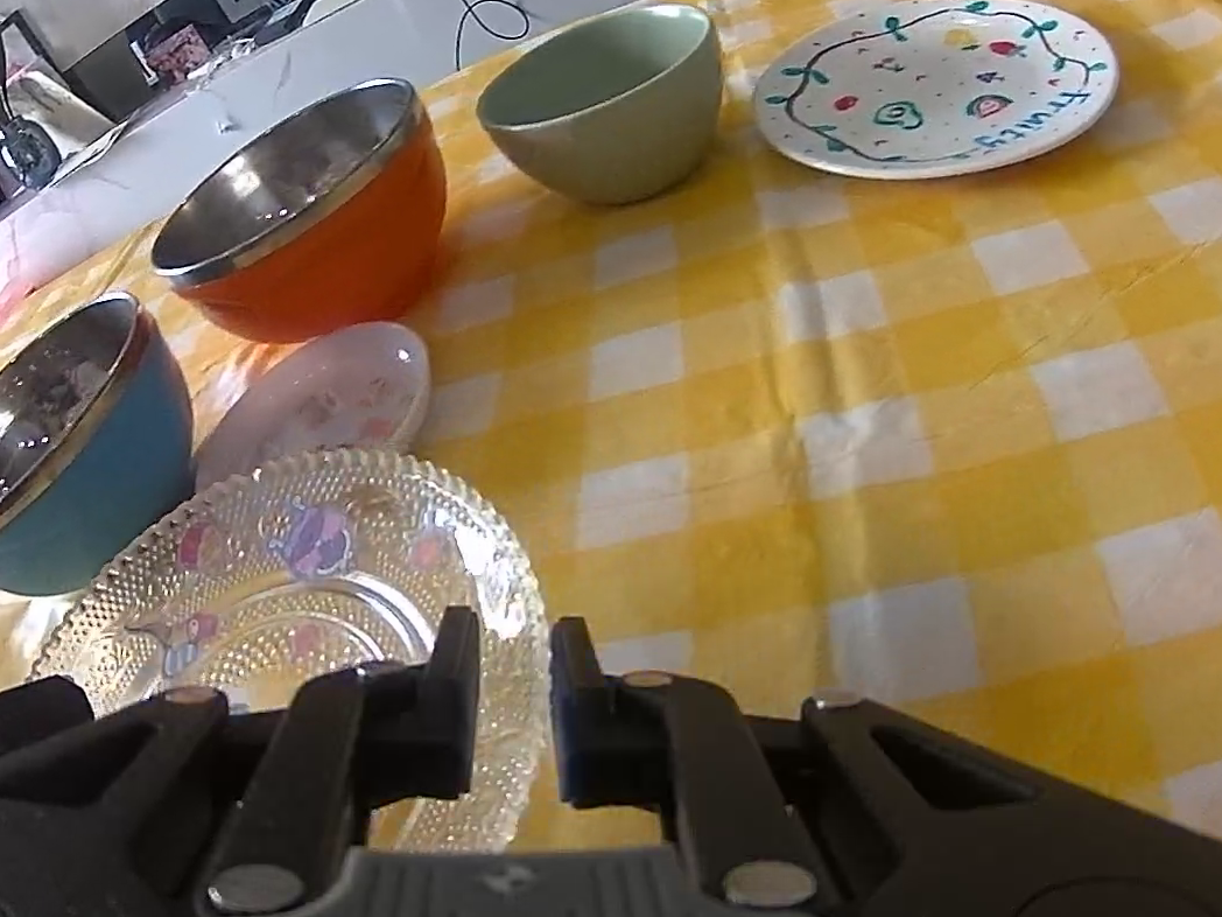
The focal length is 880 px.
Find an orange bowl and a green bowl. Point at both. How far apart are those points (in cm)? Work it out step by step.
Orange bowl: at (311, 233), depth ≈ 27.3 cm
Green bowl: at (603, 112), depth ≈ 26.4 cm
Offset in the image plane ≈ 10.1 cm
Depth offset = 27.3 - 26.4 = 0.9 cm
Total distance = √(offset in the image plane² + depth offset²) = √(10.1² + 0.9²) = 10.1 cm
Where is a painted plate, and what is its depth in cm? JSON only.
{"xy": [940, 86], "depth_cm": 27.0}
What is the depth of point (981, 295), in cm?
20.7
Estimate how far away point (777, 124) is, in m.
0.286
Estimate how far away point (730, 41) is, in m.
0.376
